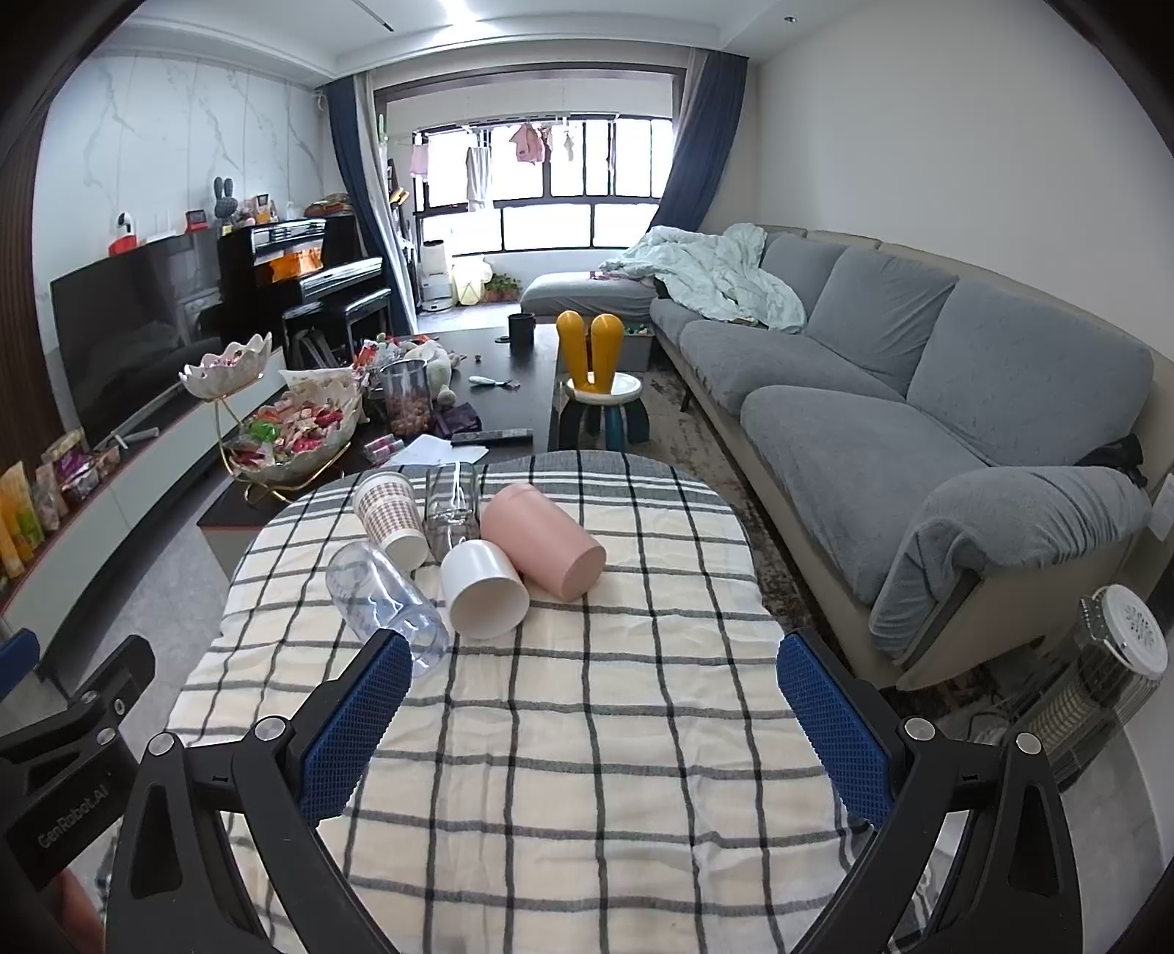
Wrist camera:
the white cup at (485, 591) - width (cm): 6.1
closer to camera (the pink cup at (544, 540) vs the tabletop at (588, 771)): tabletop
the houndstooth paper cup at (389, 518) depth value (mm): 410
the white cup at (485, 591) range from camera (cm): 34.0
